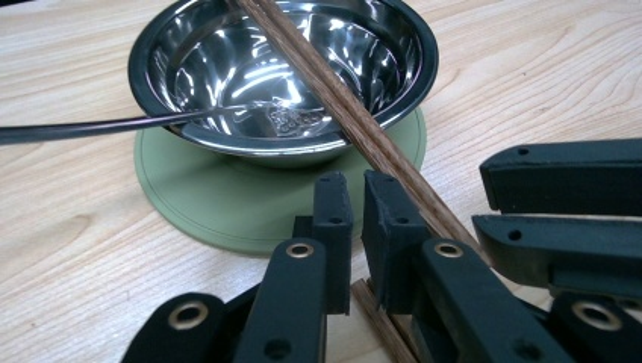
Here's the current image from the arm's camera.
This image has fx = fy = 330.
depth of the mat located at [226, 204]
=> 15.6 cm
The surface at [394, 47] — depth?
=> 17.0 cm
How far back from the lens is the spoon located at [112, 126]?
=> 9.9 cm
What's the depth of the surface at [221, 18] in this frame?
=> 18.1 cm
